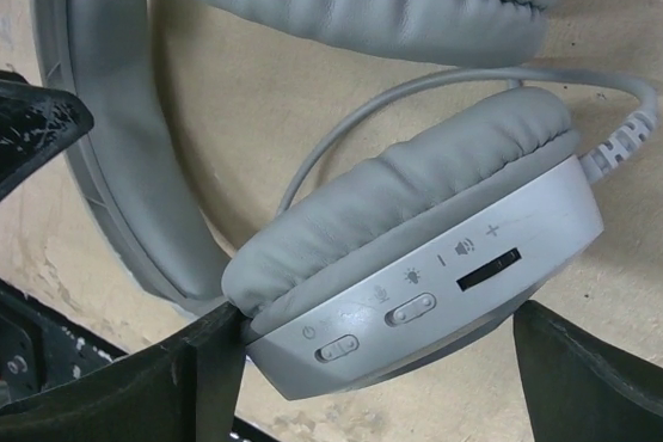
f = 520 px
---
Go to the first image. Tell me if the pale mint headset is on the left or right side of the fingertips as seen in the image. right
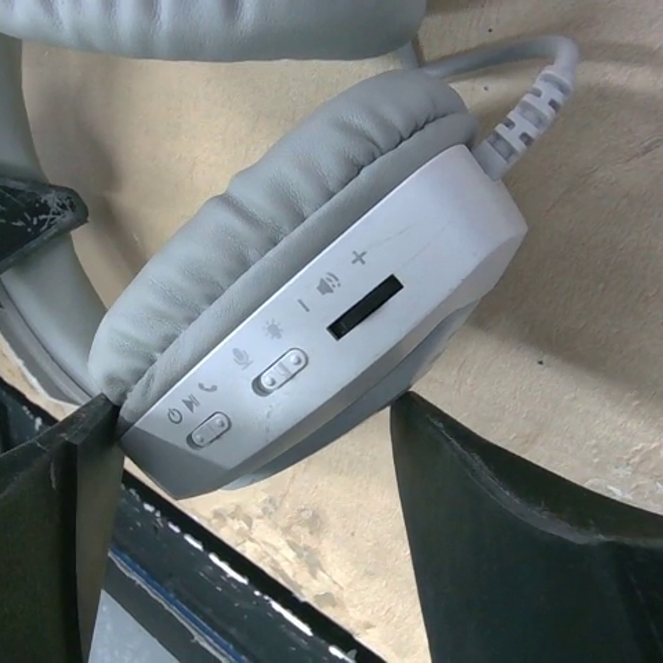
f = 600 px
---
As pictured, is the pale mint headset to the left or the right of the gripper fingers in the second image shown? left
